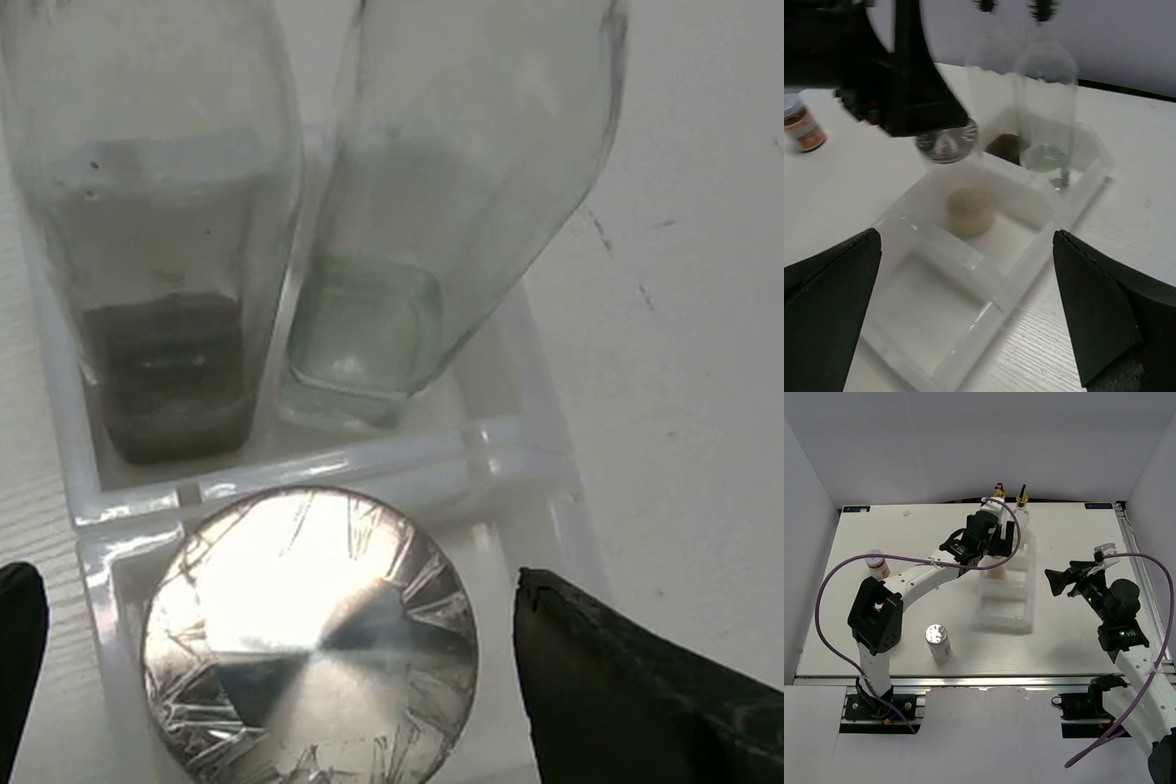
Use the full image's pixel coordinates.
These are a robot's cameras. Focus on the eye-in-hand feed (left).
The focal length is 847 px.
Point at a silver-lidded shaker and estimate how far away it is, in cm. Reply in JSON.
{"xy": [310, 653], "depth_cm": 17.1}
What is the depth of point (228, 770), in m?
0.165
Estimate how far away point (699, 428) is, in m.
0.364
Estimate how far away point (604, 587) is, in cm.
31.2
